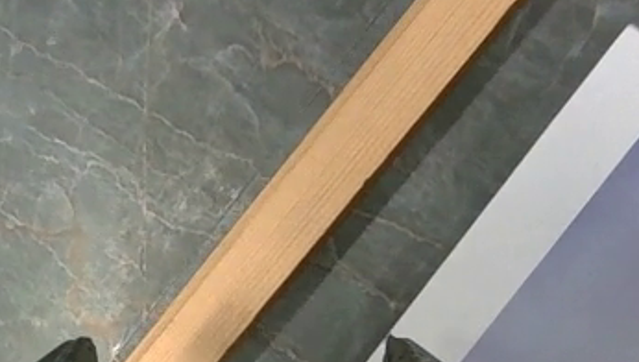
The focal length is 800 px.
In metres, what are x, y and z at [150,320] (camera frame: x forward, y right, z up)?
(0.201, -0.044, -0.036)

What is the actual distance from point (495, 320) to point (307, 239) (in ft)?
0.158

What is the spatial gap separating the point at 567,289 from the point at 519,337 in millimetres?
14

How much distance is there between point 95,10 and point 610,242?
0.138m

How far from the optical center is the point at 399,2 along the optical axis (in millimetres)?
201

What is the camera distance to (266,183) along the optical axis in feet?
0.659

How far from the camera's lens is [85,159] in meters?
0.207

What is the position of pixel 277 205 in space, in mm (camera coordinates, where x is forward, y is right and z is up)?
(196, -11, -6)

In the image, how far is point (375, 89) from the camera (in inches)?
7.67

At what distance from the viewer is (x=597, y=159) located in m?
0.176

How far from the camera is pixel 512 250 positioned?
0.585ft

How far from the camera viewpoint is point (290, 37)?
20.3 centimetres

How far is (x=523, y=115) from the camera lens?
0.196 metres

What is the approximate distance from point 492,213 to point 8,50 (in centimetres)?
13.2

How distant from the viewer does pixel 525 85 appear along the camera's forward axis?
0.197 m

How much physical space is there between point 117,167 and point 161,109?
0.019 metres

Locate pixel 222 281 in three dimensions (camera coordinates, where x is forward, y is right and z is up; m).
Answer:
(0.196, -0.024, -0.025)
